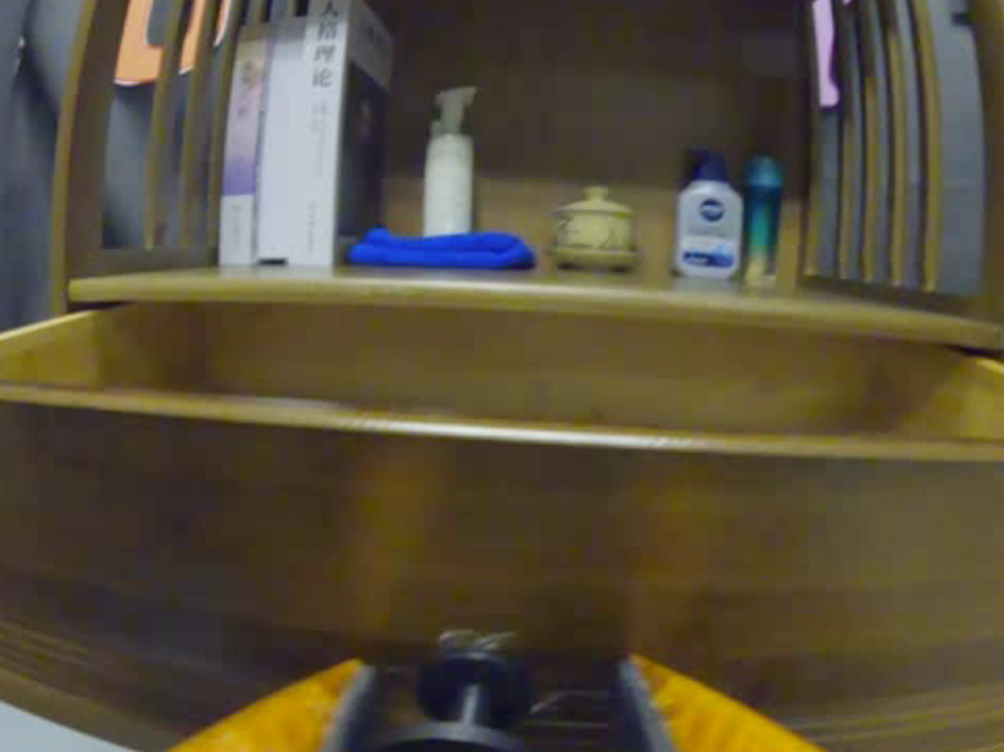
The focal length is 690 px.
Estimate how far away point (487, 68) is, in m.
0.61
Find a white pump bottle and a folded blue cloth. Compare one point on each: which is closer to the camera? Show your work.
White pump bottle: pixel (449, 166), depth: about 59.7 cm
Folded blue cloth: pixel (441, 250), depth: about 52.3 cm
Depths: 52.3 < 59.7
Closer to the camera: folded blue cloth
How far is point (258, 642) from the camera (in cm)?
14.8
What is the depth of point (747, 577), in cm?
13.5
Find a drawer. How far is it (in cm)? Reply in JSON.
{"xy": [533, 543], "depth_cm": 13.5}
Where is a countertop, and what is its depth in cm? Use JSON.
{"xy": [533, 296], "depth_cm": 32.2}
